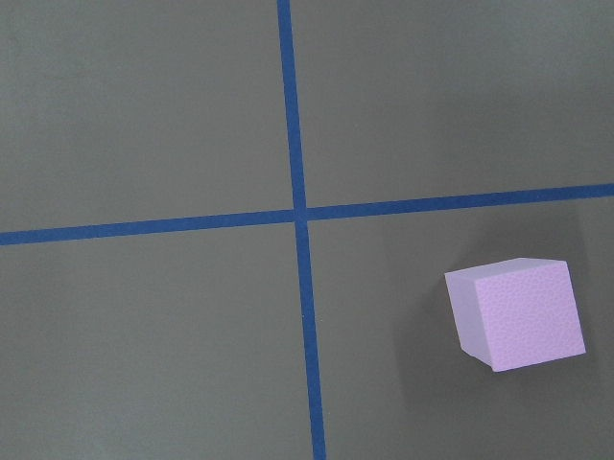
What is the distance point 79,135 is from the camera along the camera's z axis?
0.352 metres

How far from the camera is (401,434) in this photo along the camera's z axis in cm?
34.8

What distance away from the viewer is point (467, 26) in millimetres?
352

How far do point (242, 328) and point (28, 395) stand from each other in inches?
6.97

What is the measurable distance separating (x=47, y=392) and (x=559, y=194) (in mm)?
432

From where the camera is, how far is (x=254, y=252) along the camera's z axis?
0.350 meters

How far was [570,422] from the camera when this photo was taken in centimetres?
34.8

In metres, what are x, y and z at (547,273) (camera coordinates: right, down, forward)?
(0.153, 0.027, 0.284)

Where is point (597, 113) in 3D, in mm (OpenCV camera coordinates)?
(229, -94, 351)

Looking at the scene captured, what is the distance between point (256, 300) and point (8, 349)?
20.0cm

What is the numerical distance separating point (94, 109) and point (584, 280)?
1.343 ft

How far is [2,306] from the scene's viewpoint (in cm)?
35.0

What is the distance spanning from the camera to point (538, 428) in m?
0.348

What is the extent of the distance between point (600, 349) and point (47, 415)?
438 mm

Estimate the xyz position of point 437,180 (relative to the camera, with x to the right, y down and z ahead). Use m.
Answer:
(0.103, -0.040, 0.351)

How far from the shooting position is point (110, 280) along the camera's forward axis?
0.350m

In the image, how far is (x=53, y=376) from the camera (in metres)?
0.349

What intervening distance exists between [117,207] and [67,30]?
0.147m
